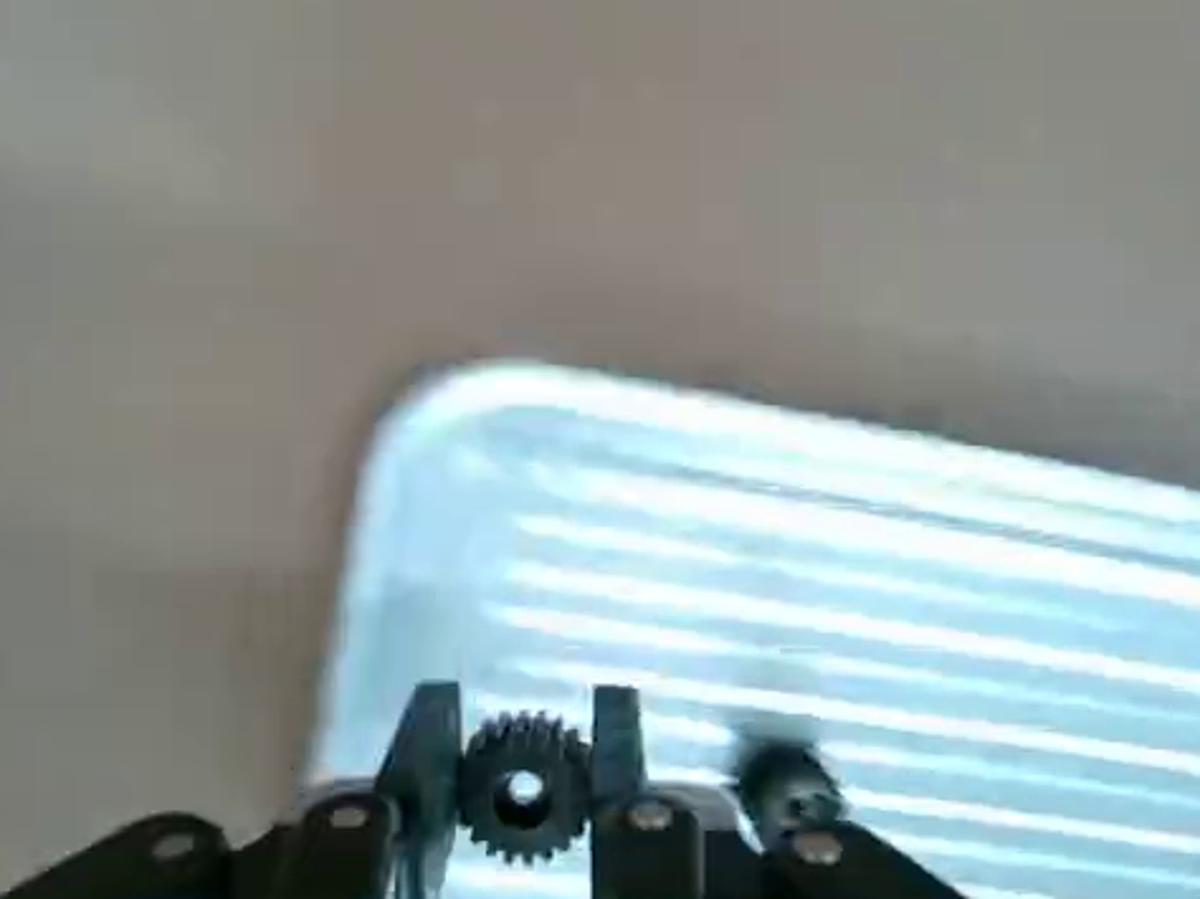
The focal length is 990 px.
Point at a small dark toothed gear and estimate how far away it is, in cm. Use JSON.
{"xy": [522, 771], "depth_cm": 14.5}
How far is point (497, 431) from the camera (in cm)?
19.2
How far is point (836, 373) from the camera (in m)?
0.205
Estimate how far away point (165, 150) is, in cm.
18.5
